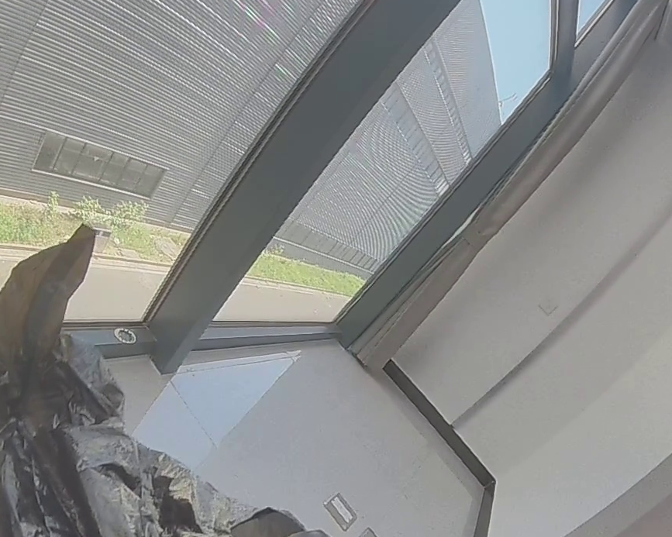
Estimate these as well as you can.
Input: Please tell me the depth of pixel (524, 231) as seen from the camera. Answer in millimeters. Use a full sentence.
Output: Pixel (524, 231) has a depth from the camera of 2466mm.
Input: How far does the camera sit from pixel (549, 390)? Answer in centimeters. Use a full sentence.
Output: Pixel (549, 390) lies at roughly 230.6cm from the camera.
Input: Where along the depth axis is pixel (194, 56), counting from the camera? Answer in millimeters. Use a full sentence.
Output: From where the picture was taken, pixel (194, 56) is about 764mm away.
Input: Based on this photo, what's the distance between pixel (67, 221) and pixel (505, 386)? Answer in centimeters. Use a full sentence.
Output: The segment joining pixel (67, 221) and pixel (505, 386) has a length of 247.2cm.
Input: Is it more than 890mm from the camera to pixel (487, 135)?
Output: yep
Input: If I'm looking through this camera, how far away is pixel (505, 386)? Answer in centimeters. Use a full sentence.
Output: From the viewpoint of this photo, pixel (505, 386) is 240.5cm away.
